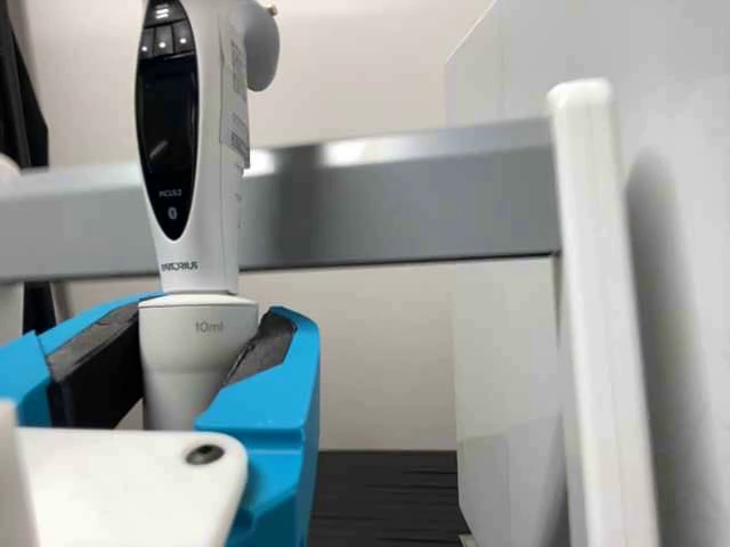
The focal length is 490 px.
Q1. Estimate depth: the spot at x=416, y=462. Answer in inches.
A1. About 27.4 in from the camera.

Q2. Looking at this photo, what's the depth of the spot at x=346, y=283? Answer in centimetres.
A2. That's 78.4 cm.

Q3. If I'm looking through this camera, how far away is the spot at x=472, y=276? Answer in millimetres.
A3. I'd estimate 422 mm.

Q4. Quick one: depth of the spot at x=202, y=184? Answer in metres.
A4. About 0.114 m from the camera.

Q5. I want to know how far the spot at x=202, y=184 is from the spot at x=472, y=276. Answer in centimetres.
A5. That's roughly 33.4 cm.

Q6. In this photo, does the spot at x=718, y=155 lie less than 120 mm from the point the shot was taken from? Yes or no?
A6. No.

